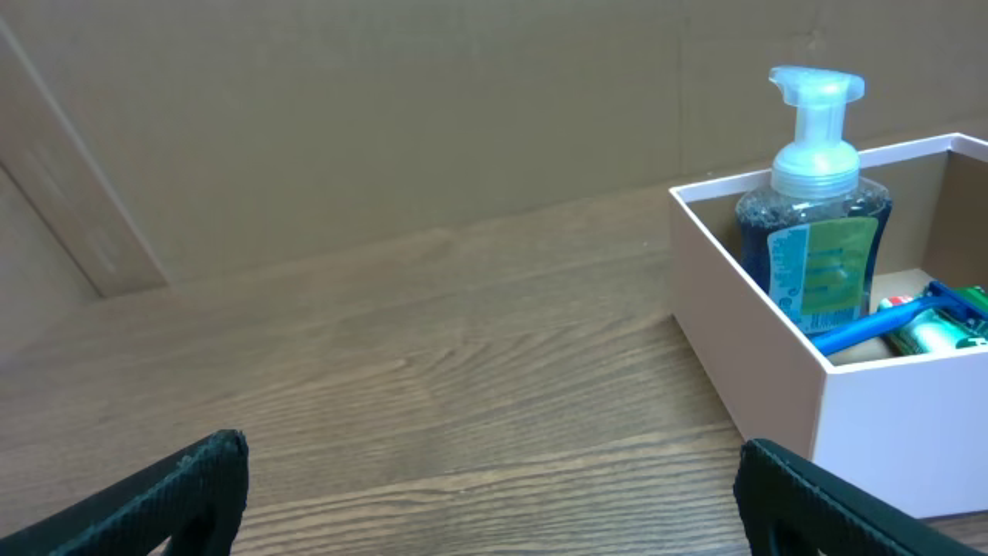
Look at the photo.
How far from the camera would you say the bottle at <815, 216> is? Depth: 275 millimetres.
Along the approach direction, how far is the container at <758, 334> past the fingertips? 126 millimetres more.
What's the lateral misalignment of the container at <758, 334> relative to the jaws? Estimate: 122 millimetres right.
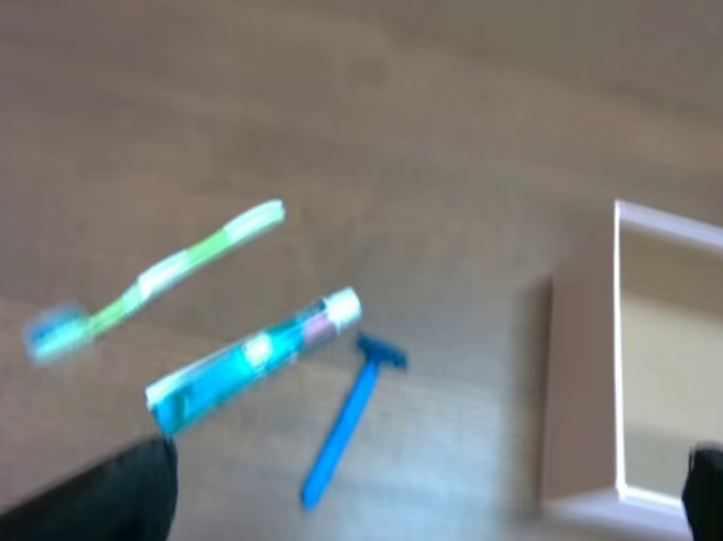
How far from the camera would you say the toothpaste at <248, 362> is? Depth: 338 millimetres.
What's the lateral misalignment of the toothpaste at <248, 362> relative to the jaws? Estimate: 120 millimetres left.
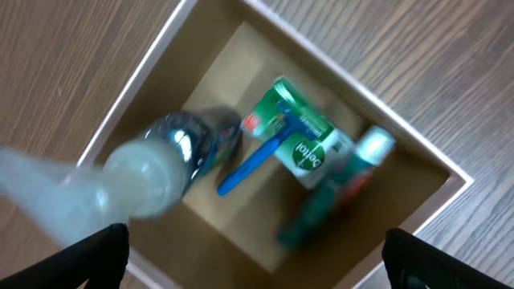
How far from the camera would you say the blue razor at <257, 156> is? Depth: 223 millimetres.
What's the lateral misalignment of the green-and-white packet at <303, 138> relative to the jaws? Estimate: 38 millimetres right.
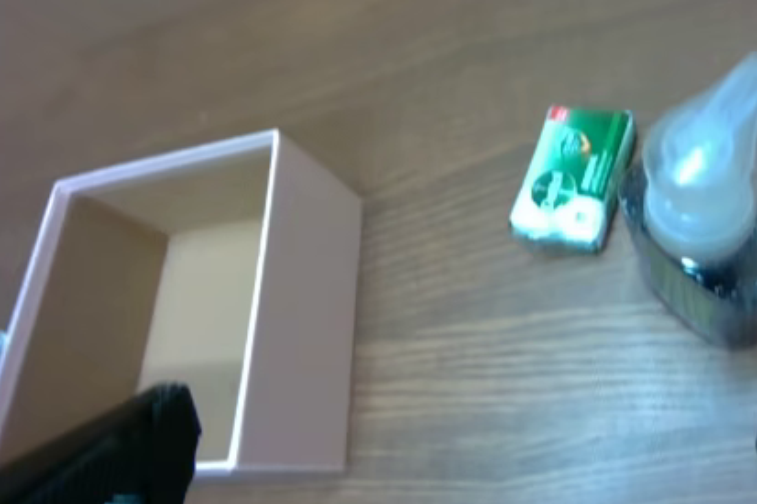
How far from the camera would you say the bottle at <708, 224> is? Depth: 219 millimetres.
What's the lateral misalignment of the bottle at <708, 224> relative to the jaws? Estimate: 87 millimetres right.
